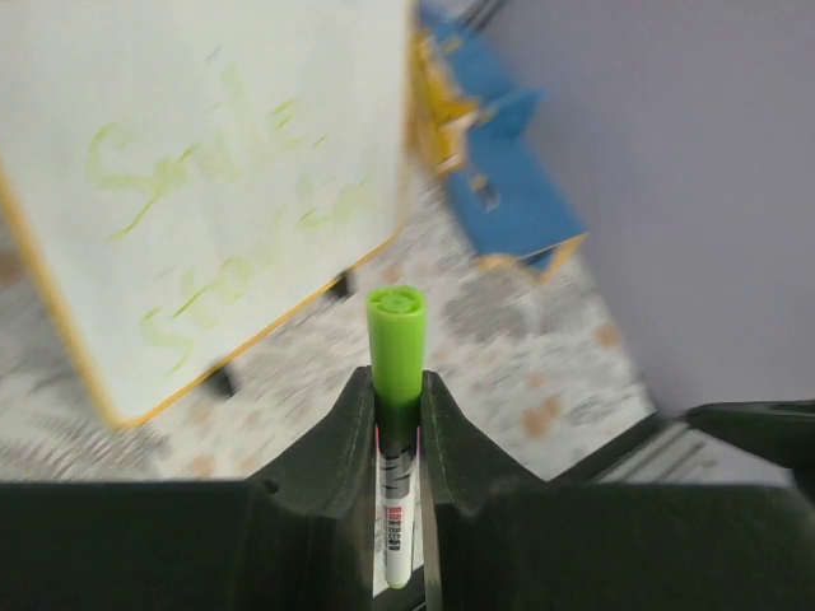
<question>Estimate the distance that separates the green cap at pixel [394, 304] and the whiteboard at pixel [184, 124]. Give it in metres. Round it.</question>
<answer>0.28</answer>
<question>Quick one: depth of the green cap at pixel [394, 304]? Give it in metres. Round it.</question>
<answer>0.11</answer>
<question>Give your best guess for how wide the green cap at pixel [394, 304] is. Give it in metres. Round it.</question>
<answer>0.01</answer>
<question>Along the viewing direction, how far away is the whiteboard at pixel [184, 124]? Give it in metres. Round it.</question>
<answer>0.33</answer>
